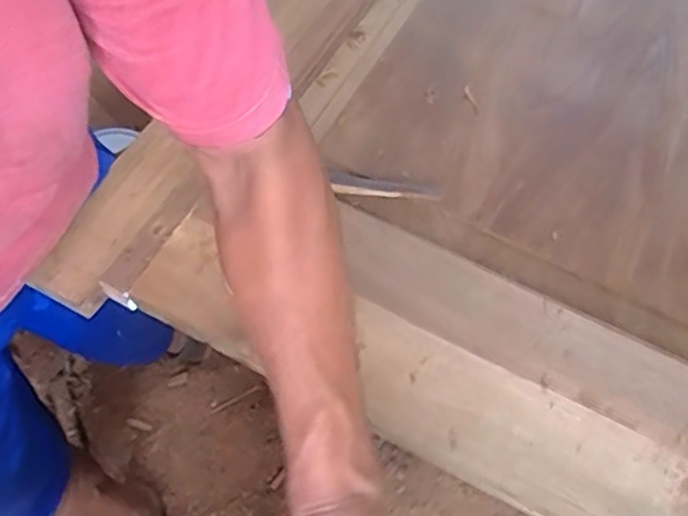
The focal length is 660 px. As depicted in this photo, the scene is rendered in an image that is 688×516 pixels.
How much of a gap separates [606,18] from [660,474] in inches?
22.19

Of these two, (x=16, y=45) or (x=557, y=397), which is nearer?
(x=16, y=45)

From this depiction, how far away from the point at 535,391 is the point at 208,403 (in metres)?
0.807

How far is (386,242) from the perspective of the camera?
0.653 m

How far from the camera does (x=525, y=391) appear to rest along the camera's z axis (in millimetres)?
585

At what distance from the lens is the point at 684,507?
537 mm

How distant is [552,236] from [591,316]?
0.298 ft

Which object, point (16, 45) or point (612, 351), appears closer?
point (16, 45)

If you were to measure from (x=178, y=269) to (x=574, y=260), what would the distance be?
1.276 feet

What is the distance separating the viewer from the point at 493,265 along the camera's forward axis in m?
0.652

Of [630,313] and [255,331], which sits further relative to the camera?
[630,313]

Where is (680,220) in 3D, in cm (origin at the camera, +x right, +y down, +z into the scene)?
(35.4, -3.9, 66.6)

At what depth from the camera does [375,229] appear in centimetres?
66.0

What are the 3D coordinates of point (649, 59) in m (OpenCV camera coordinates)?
(0.377, -0.244, 0.776)

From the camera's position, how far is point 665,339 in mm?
620

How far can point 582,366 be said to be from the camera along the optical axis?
59.8 centimetres

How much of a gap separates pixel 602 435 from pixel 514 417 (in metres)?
0.079

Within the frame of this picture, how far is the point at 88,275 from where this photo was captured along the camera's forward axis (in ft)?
2.120

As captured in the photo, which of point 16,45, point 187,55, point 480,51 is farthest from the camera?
point 480,51

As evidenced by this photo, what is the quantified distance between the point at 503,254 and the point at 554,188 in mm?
96

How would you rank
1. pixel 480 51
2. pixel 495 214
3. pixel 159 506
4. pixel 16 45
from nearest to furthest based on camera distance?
pixel 16 45 < pixel 495 214 < pixel 480 51 < pixel 159 506

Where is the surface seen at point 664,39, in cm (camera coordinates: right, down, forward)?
(39.7, -27.0, 77.8)

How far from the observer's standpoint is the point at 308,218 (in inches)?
15.86
